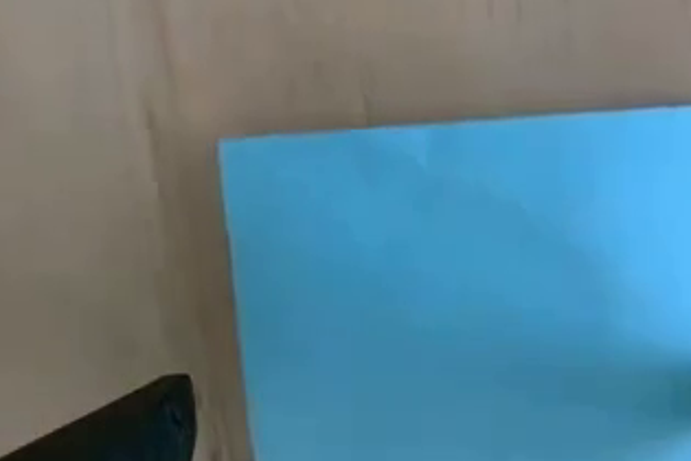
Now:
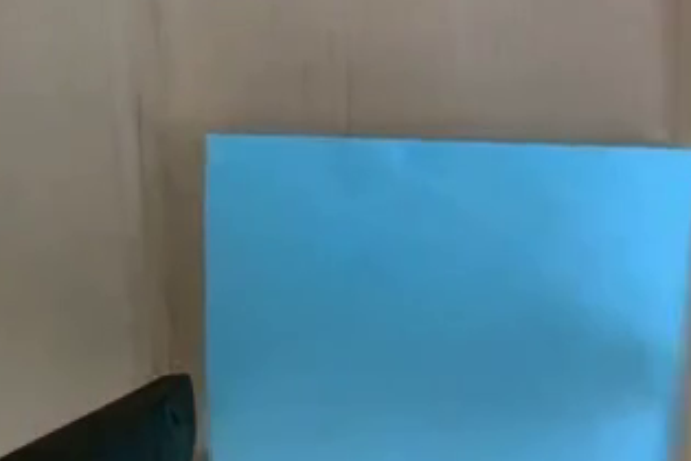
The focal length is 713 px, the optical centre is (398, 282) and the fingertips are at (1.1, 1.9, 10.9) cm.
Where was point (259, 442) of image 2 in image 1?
[302, 449]
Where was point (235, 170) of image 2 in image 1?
[252, 174]
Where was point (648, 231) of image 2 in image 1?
out of view
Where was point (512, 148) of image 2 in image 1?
[544, 122]
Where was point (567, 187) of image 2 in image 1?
[601, 158]
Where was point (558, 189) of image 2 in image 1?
[591, 161]
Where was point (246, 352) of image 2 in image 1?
[285, 360]
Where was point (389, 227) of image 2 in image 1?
[420, 218]
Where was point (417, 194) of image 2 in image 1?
[441, 181]
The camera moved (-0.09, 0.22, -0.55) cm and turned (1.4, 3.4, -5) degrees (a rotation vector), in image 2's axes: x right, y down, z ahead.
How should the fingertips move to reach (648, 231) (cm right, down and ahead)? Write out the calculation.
In image 1: out of view, so can't triangulate
Depth ≈ 10.9 cm
Right of the camera = (x - centre x) × depth / focal length = (648 - 398) × 10.9 / 713 = 3.8 cm
Down from the camera = (y - centre y) × depth / focal length = (231 - 282) × 10.9 / 713 = -0.8 cm
From the fingertips = (right, down, depth) - fingertips = (3.8, -0.8, 10.9) - (1.1, 1.9, 10.9) = (2.7, -2.7, 0.0) cm
Is that point where the fingertips would close? no
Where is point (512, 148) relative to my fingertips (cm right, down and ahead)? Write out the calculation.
In image 1: (544, 122)
Lens distortion: small
Corrected for the turn = (544, 122) rotated by (-1.4, -3.4, 5) degrees = (512, 153)
Disparity in y = 153 - 148 = 5 px, too small to triangulate
Depth ≈ 10.6 cm
Right of the camera = (x - centre x) × depth / focal length = (512 - 398) × 10.6 / 713 = 1.7 cm
Down from the camera = (y - centre y) × depth / focal length = (148 - 282) × 10.6 / 713 = -2.0 cm
From the fingertips = (right, down, depth) - fingertips = (1.7, -2.0, 10.6) - (1.1, 1.9, 10.9) = (0.6, -3.9, -0.3) cm
Is that point where the fingertips would close? no
